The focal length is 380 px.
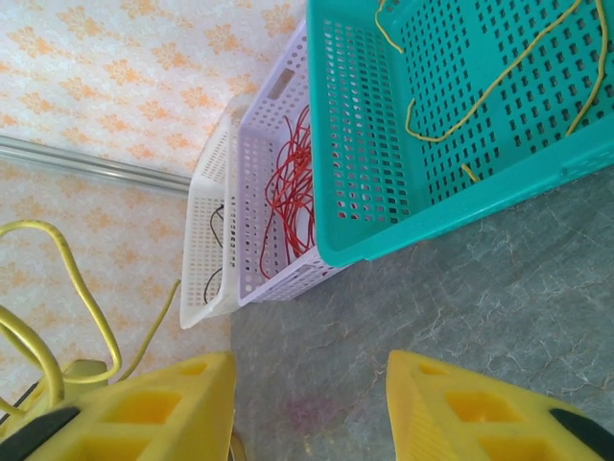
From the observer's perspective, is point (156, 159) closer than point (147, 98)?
No

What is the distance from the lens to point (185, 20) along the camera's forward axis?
0.540 meters

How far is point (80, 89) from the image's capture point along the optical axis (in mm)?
648

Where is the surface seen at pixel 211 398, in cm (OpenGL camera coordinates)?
(-1.9, -3.3, -7.2)

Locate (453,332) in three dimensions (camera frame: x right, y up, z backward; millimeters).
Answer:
(122, -90, -319)

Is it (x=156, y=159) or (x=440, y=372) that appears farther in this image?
(x=156, y=159)

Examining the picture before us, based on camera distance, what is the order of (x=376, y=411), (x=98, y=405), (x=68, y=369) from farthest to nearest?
1. (x=376, y=411)
2. (x=68, y=369)
3. (x=98, y=405)

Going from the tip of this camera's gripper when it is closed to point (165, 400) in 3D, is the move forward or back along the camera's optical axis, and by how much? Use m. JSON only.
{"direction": "back", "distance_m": 0.023}

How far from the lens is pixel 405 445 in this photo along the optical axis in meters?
0.078

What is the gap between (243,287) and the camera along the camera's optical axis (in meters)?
0.546

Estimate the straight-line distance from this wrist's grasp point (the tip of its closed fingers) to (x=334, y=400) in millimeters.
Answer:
390

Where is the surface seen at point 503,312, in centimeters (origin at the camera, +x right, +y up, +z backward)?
(14.7, -6.5, -28.4)

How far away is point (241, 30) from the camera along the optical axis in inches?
21.95

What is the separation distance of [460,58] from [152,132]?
0.618m

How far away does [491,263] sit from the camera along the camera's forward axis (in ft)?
0.979

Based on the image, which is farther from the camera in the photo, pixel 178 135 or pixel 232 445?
pixel 178 135

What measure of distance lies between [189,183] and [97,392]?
0.894 metres

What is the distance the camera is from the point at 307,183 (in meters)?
0.571

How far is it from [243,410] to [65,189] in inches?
23.01

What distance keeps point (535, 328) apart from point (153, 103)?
2.248 feet

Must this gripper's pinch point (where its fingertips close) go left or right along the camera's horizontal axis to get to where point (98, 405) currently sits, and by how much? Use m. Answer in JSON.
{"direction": "left", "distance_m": 0.038}

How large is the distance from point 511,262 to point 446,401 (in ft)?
0.826

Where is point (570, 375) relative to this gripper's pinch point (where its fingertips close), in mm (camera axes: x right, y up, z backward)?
(166, -60, -145)

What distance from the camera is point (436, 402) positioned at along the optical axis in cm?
6.6

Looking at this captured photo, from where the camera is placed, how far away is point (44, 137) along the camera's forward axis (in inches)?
29.78

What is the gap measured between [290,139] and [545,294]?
49.3 centimetres

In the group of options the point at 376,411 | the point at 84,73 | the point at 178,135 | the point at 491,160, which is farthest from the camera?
the point at 178,135
